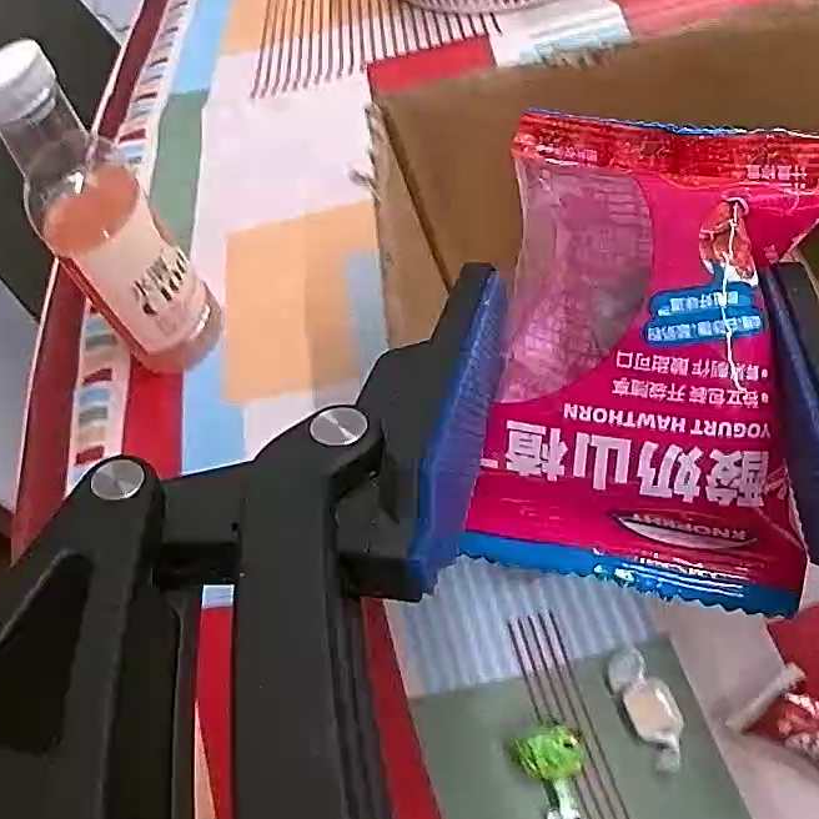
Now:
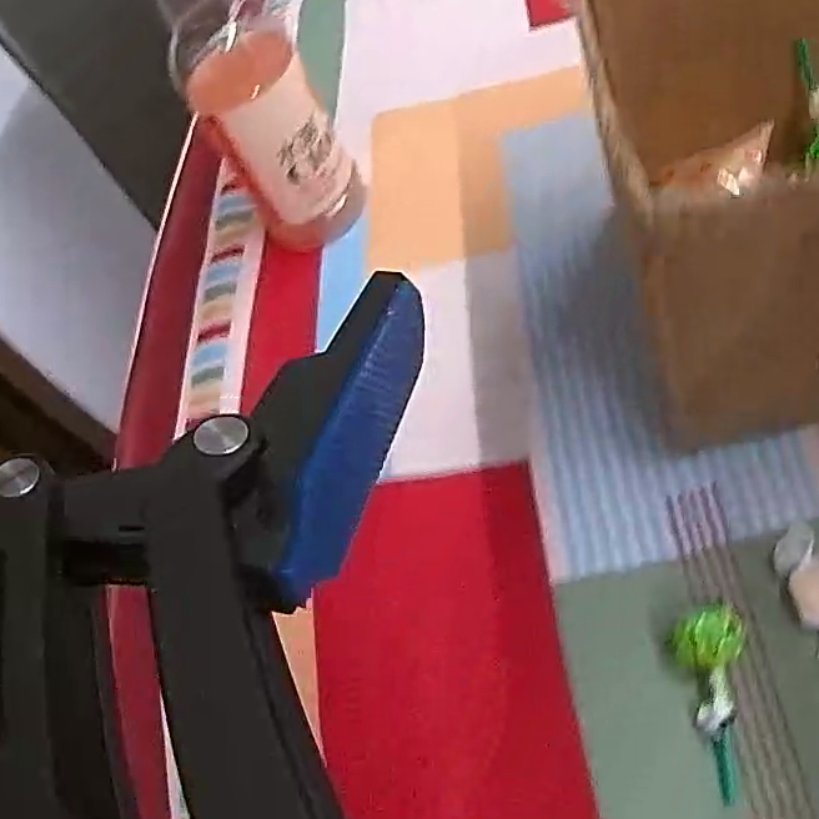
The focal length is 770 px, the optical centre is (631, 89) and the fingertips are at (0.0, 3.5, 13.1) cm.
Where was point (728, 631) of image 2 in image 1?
[565, 747]
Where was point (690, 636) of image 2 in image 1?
[531, 752]
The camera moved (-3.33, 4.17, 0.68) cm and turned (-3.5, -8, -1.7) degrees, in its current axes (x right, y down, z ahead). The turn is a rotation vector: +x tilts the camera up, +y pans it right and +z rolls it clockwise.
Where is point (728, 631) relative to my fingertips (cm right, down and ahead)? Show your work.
In image 1: (565, 747)
Lens distortion: too large to triangulate
Depth: about 20.3 cm
Right of the camera: about 3.2 cm
Down from the camera: about 17.6 cm
From the fingertips = (right, down, depth) - fingertips = (3.2, 17.6, 20.3) - (0.0, 3.5, 13.1) = (3.2, 14.1, 7.2) cm
Between the fingers? no
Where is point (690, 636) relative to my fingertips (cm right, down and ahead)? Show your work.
In image 1: (531, 752)
Lens distortion: too large to triangulate
Depth: about 20.3 cm
Right of the camera: about 1.9 cm
Down from the camera: about 17.7 cm
From the fingertips = (right, down, depth) - fingertips = (1.9, 17.7, 20.3) - (0.0, 3.5, 13.1) = (1.9, 14.2, 7.2) cm
Between the fingers? no
